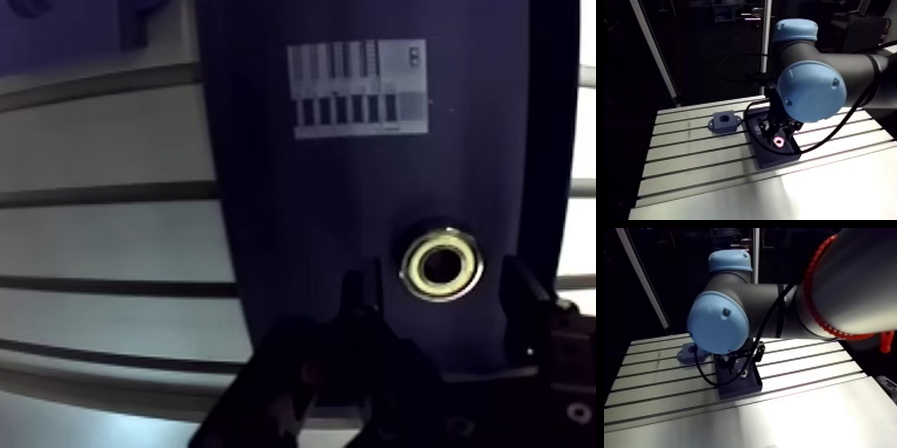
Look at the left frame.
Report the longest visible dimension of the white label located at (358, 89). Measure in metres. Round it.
0.05 m

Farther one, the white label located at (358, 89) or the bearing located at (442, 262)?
the bearing

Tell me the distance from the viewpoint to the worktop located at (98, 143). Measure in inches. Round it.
7 in

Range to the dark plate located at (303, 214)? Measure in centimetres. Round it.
18 cm

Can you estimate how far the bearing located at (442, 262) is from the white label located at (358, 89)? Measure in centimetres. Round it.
8 cm

